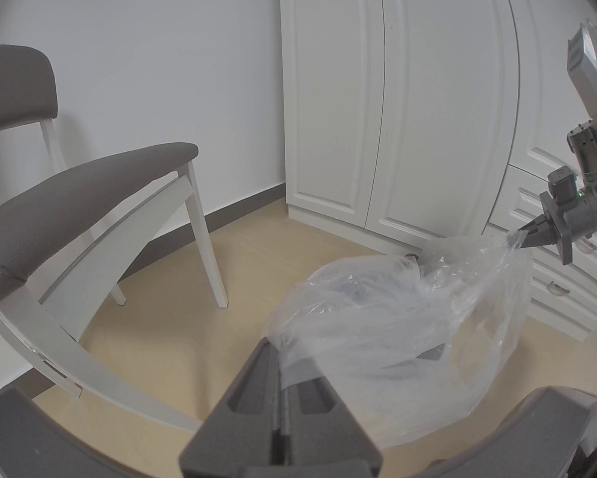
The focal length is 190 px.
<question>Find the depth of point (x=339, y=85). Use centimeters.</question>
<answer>55.1 centimeters</answer>
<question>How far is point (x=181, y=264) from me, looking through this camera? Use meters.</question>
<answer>0.666 meters</answer>
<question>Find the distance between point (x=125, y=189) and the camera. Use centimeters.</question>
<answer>12.0 centimeters</answer>
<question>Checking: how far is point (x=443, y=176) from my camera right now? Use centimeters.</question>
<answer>50.4 centimeters</answer>
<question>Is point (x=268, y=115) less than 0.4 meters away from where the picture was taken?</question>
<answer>no</answer>
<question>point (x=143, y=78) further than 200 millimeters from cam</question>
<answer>yes</answer>
